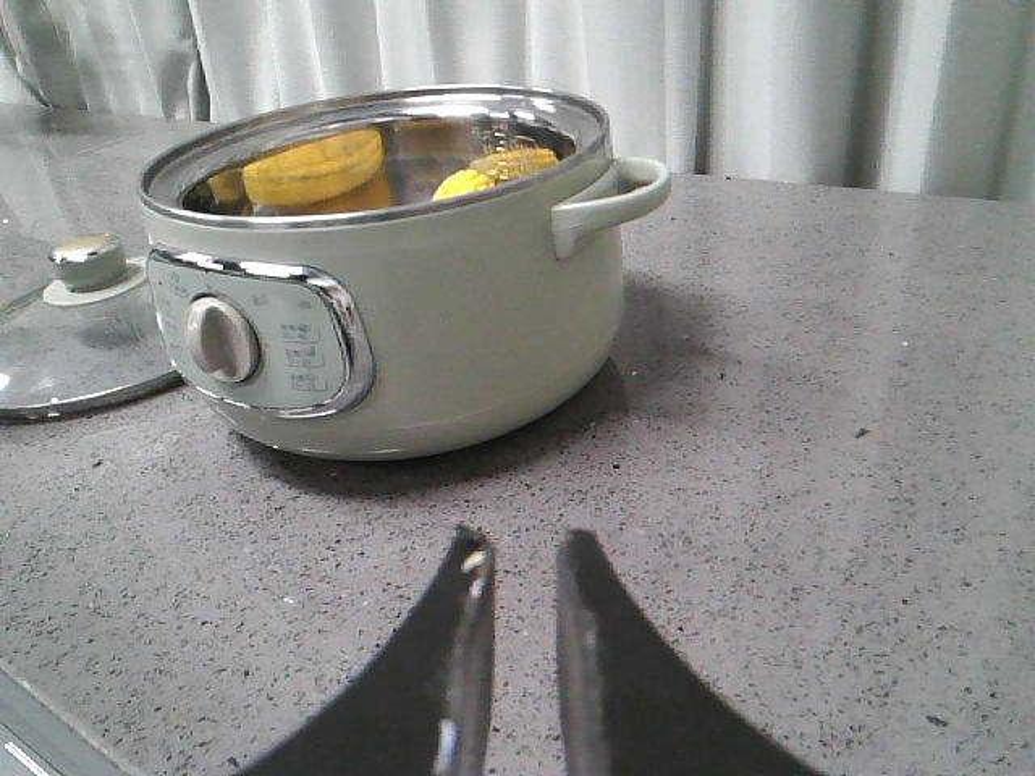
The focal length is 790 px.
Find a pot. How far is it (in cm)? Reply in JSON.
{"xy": [358, 316], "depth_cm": 33.0}
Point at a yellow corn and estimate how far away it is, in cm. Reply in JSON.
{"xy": [505, 165], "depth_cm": 47.6}
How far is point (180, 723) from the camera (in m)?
0.278
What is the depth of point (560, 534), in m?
0.339
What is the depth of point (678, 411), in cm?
40.9
